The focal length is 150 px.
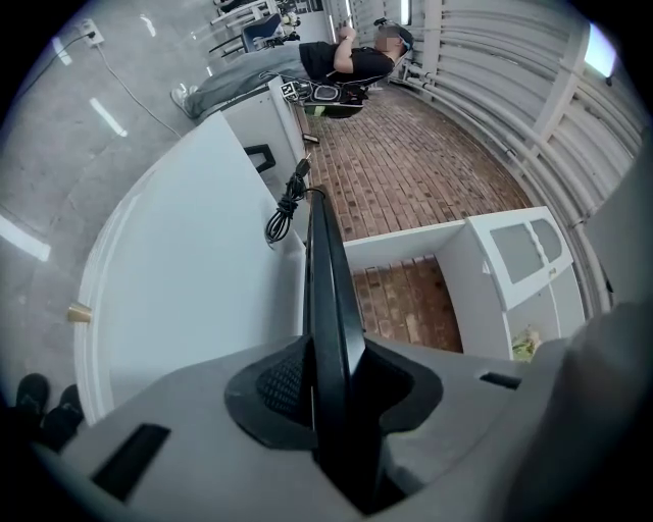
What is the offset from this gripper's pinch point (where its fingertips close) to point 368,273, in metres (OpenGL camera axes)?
(0.176, -0.010, -0.560)

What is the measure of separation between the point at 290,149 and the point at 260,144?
138 millimetres

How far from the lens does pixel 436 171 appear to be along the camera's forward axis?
2.763 ft

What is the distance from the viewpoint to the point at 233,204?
0.443 feet

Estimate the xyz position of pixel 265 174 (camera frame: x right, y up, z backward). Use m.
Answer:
(-0.310, 0.427, -0.687)

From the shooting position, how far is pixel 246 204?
0.16m

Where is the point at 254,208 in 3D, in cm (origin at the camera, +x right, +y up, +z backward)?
(-9.0, 6.3, -17.5)

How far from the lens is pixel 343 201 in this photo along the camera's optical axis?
0.84 meters

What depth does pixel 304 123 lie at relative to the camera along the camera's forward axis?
1100 mm

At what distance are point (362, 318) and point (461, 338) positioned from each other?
16.36 inches

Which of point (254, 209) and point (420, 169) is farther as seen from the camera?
point (420, 169)

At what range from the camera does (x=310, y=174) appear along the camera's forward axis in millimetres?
972

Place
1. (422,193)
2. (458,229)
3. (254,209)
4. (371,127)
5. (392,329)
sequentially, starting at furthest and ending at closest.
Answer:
1. (371,127)
2. (422,193)
3. (392,329)
4. (458,229)
5. (254,209)

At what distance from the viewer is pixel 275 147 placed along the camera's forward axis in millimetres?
600

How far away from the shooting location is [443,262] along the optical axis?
0.54m

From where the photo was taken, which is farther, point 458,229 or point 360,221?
point 360,221

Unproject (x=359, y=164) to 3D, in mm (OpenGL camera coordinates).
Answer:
(220, 653, -947)

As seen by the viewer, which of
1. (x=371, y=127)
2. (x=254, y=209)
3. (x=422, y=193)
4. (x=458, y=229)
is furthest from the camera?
(x=371, y=127)

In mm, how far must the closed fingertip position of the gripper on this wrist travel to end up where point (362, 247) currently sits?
338

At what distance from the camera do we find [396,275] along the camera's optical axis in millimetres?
646

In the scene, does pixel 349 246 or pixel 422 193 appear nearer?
pixel 349 246

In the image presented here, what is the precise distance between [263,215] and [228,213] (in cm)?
7.0

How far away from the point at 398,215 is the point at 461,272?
436 millimetres

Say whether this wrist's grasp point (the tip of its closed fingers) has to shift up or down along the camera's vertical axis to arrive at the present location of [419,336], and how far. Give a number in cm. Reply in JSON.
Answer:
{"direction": "down", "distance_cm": 26.4}

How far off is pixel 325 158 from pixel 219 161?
1.13 meters

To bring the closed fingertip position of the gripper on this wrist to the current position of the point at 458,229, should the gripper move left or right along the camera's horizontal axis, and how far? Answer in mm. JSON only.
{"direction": "right", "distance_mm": 417}

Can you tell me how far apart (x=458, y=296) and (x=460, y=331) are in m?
0.15
